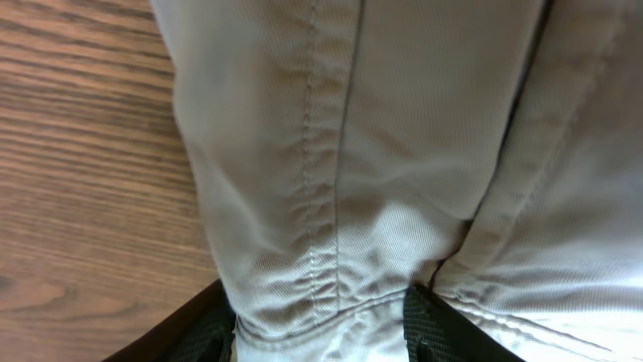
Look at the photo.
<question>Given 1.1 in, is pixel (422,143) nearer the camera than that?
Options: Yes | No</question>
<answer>No</answer>
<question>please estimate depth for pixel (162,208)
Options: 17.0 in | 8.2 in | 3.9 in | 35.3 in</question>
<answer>3.9 in</answer>
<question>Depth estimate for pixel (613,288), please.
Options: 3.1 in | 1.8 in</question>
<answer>3.1 in</answer>
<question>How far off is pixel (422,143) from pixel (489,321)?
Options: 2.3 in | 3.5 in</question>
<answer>2.3 in</answer>
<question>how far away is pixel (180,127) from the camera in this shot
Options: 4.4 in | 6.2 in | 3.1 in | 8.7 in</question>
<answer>3.1 in</answer>
